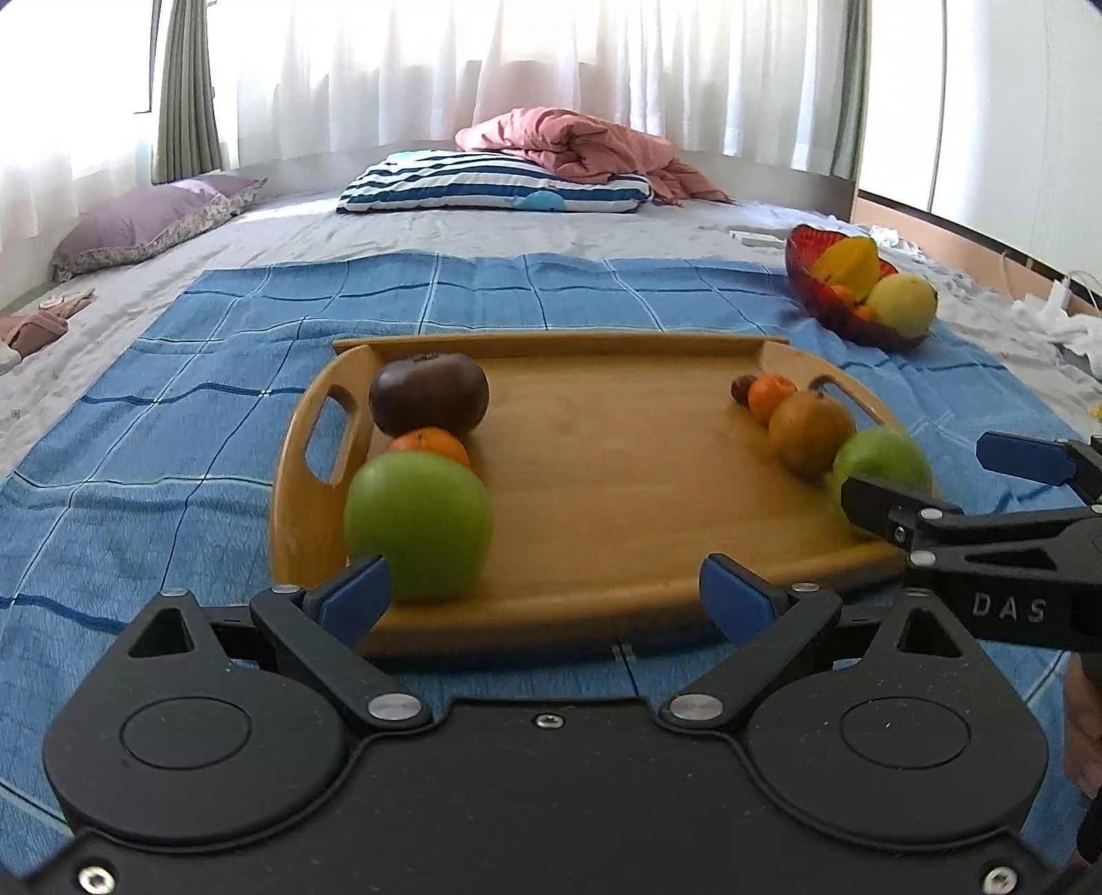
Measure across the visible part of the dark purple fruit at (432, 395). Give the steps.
Physical size ≈ 6.4 cm
Edges: (369, 392), (489, 398)
Apparent size = √((489 - 369)² + (398 - 392)²) = 120 px
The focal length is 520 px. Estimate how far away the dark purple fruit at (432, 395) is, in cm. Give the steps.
Distance = focal length · physical size / apparent size = 520 · 6.4 / 120 = 27.7 cm
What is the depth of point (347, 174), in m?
1.388
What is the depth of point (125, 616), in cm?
16.8
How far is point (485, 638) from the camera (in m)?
0.176
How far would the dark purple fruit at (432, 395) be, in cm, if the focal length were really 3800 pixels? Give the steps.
Distance = focal length · physical size / apparent size = 3800 · 6.4 / 120 = 202.7 cm
